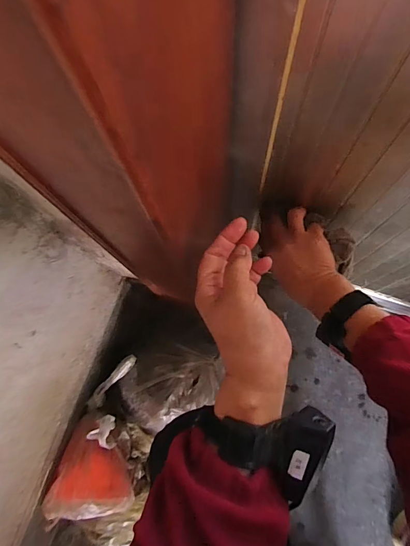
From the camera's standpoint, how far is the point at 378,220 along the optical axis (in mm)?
480

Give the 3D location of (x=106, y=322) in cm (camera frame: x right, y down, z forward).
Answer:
(-17.6, 9.0, 67.4)

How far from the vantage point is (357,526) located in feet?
2.45

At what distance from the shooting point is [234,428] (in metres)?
0.30

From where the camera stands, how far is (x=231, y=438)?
0.30 m

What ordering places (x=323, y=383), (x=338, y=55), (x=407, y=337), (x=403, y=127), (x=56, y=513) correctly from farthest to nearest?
1. (x=323, y=383)
2. (x=56, y=513)
3. (x=407, y=337)
4. (x=403, y=127)
5. (x=338, y=55)

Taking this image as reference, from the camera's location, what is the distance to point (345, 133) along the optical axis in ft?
1.15

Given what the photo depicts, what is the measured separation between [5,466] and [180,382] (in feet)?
0.91

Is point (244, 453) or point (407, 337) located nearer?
point (244, 453)

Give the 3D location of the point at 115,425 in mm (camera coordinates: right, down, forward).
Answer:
(-165, 279, 688)

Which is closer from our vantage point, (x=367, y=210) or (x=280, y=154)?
(x=280, y=154)

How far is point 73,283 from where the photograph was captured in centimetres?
51.2

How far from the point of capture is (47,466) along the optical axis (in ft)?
2.01

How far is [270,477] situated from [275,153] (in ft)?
1.06

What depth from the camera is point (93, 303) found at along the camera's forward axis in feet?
1.97

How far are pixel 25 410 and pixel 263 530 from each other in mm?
331

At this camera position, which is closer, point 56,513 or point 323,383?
point 56,513

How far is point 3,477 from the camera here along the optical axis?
0.48 meters

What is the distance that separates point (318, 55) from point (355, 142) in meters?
0.11

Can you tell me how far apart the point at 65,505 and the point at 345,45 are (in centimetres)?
69.4

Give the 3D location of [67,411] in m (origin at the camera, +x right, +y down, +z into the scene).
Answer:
(-0.229, 0.231, 0.626)

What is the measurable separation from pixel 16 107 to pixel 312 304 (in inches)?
14.79

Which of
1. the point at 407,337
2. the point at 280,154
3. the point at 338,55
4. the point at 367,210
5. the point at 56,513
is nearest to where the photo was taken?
the point at 338,55
